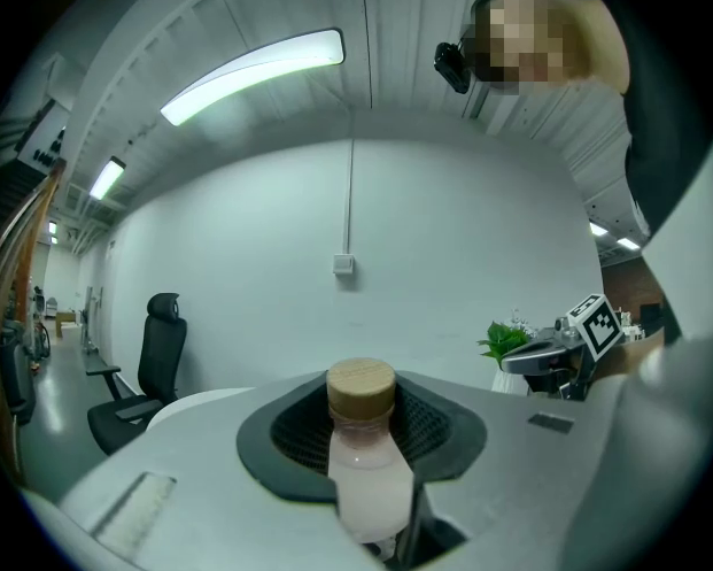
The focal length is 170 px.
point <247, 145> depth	39.6 in
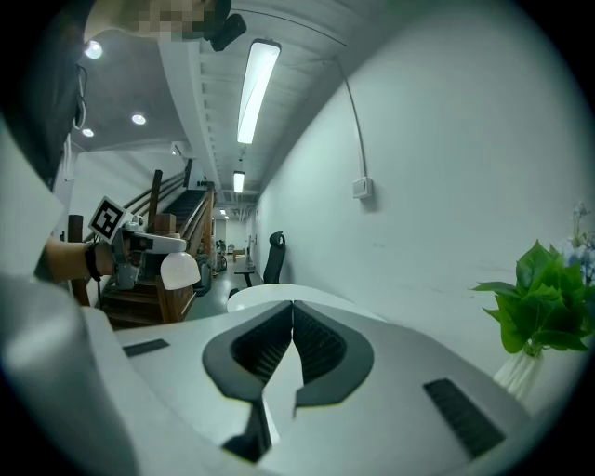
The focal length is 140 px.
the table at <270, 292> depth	33.4 in
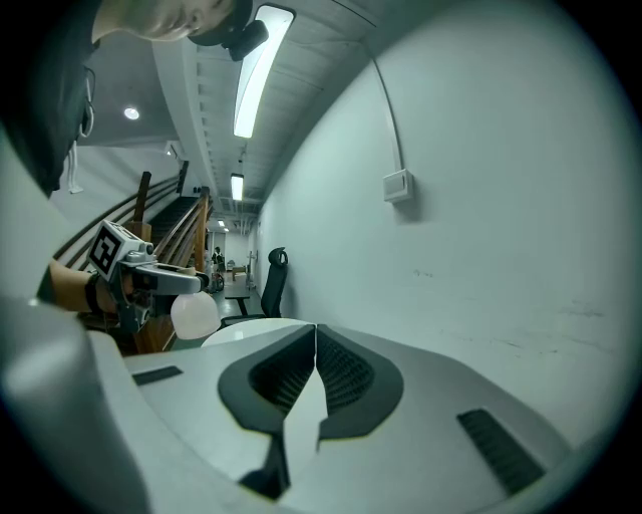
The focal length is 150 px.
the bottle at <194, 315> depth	6.8 in
